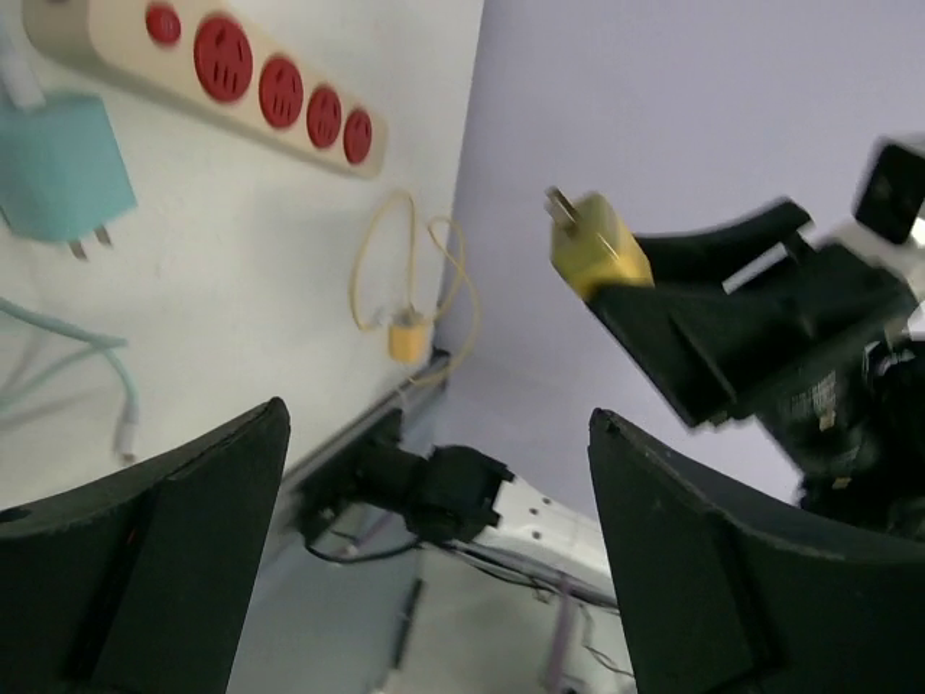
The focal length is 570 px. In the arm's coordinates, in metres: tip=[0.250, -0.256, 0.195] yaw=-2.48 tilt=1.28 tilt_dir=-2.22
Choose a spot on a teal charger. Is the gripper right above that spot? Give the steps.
Teal charger: pixel (65, 187)
Spot straight below the gripper: left of the picture
Offset right in the picture: about 0.040 m
Offset up in the picture: about 0.031 m
Picture right, in the arm's axes = (cos(yaw), sin(yaw)) = (cos(-2.48), sin(-2.48)) = (-0.789, -0.614)
Picture up, in the arm's axes = (-sin(yaw), cos(yaw)) = (0.614, -0.789)
Move = offset right * picture right + offset up * picture up = 0.040 * (-0.789, -0.614) + 0.031 * (0.614, -0.789) = (-0.013, -0.049) m
Target = tip + move = (0.250, -0.256) + (-0.013, -0.049) = (0.237, -0.305) m
Length of the move = sqrt((-0.013)^2 + (-0.049)^2) = 0.051 m
Lined up (within 0.02 m)? 0.051 >= 0.02, so no
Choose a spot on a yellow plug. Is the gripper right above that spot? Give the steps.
Yellow plug: pixel (596, 252)
Spot straight below the gripper: left of the picture
Offset right in the picture: about 0.110 m
Offset up in the picture: about 0.001 m
Picture right, in the arm's axes = (cos(yaw), sin(yaw)) = (cos(-2.48), sin(-2.48)) = (-0.789, -0.614)
Picture up, in the arm's axes = (-sin(yaw), cos(yaw)) = (0.614, -0.789)
Move = offset right * picture right + offset up * picture up = 0.110 * (-0.789, -0.614) + 0.001 * (0.614, -0.789) = (-0.086, -0.068) m
Target = tip + move = (0.250, -0.256) + (-0.086, -0.068) = (0.164, -0.324) m
Length of the move = sqrt((-0.086)^2 + (-0.068)^2) = 0.110 m
Lined up (within 0.02 m)? 0.110 >= 0.02, so no
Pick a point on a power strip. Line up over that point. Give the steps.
Power strip: pixel (188, 54)
Spot straight below the gripper: left of the picture
Offset right in the picture: about 0.111 m
Offset up in the picture: about 0.063 m
Picture right, in the arm's axes = (cos(yaw), sin(yaw)) = (cos(-2.48), sin(-2.48)) = (-0.789, -0.614)
Picture up, in the arm's axes = (-sin(yaw), cos(yaw)) = (0.614, -0.789)
Move = offset right * picture right + offset up * picture up = 0.111 * (-0.789, -0.614) + 0.063 * (0.614, -0.789) = (-0.049, -0.118) m
Target = tip + move = (0.250, -0.256) + (-0.049, -0.118) = (0.201, -0.374) m
Length of the move = sqrt((-0.049)^2 + (-0.118)^2) = 0.128 m
Lined up before moving (within 0.02 m)? 0.128 >= 0.02, so no
